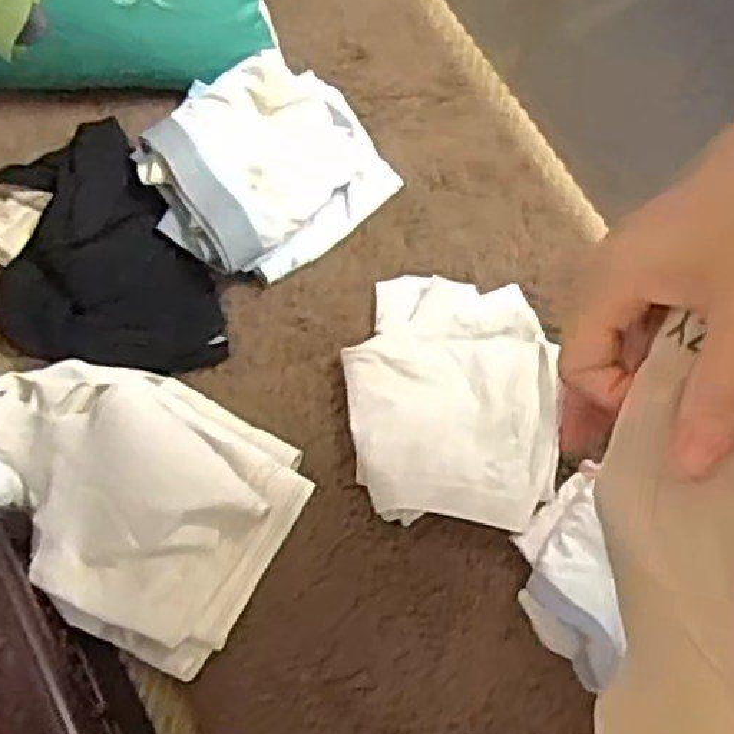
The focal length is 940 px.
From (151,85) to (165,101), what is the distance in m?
0.018

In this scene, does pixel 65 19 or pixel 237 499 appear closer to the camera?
pixel 237 499

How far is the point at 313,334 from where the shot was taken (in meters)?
0.771

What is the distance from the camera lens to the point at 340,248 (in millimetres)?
787

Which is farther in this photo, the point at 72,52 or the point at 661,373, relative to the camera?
the point at 72,52

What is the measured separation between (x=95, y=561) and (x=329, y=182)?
1.116 feet

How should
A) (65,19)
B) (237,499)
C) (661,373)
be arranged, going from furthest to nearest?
(65,19), (237,499), (661,373)

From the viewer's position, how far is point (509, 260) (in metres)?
0.780

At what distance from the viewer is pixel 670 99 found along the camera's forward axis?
1.418 metres

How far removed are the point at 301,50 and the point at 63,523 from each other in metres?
0.453

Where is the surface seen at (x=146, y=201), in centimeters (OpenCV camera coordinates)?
(-18.5, -14.1, 79.1)

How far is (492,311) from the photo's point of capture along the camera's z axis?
73.5 centimetres

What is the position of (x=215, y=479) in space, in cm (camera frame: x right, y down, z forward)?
(-10.8, 7.9, 68.5)

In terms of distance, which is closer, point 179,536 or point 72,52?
point 179,536

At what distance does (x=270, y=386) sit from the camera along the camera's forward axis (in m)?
0.761

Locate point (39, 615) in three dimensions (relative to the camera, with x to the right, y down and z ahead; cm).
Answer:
(-22.5, 16.9, 67.0)

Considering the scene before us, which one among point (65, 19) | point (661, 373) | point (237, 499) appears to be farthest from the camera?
point (65, 19)

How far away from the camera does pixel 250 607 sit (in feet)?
2.340

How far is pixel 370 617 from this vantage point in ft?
2.356

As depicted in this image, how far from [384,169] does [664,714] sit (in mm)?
559

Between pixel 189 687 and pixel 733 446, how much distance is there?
1.615 ft

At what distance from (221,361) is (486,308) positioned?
21.7cm

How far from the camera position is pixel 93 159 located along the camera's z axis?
79.8 cm
